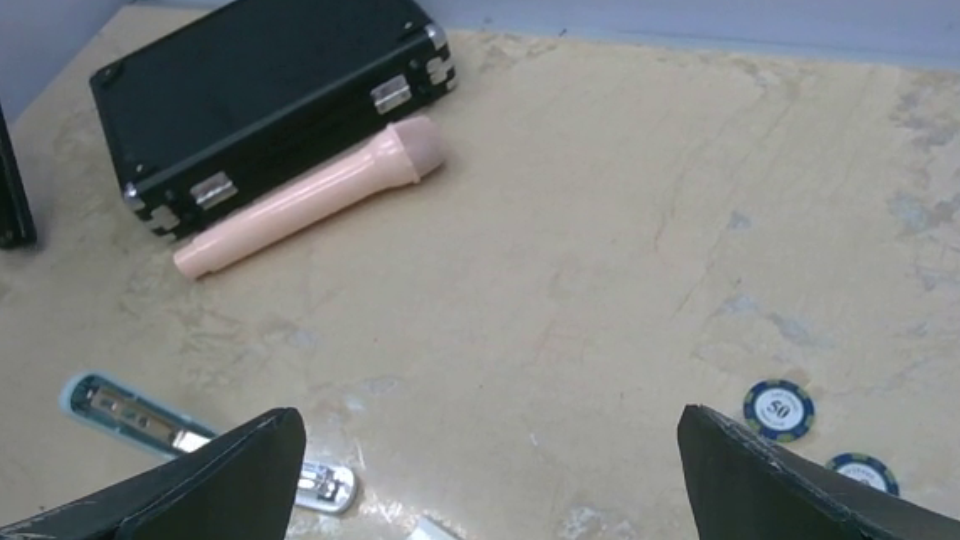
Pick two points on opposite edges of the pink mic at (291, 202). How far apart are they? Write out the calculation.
Actual span: about 22.9 cm
Endpoints: (175, 254), (438, 138)
Apparent span = sqrt((438 - 175)^2 + (254 - 138)^2) = 287 px
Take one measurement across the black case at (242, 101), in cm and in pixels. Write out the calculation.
Actual span: about 28.8 cm
Endpoints: (115, 167), (422, 10)
Apparent span = sqrt((422 - 115)^2 + (167 - 10)^2) = 345 px
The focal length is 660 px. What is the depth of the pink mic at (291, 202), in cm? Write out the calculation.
Distance from the camera = focal length * actual span / apparent span = 660 * 22.9 / 287 = 52.7 cm
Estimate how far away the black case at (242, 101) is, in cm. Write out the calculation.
Distance from the camera = focal length * actual span / apparent span = 660 * 28.8 / 345 = 55.1 cm
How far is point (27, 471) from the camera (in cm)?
48.1
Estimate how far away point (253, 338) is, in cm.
50.2
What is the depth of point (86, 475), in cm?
47.0
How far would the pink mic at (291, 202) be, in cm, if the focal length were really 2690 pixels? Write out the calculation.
Distance from the camera = focal length * actual span / apparent span = 2690 * 22.9 / 287 = 214.6 cm
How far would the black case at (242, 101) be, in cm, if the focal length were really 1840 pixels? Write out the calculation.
Distance from the camera = focal length * actual span / apparent span = 1840 * 28.8 / 345 = 153.6 cm
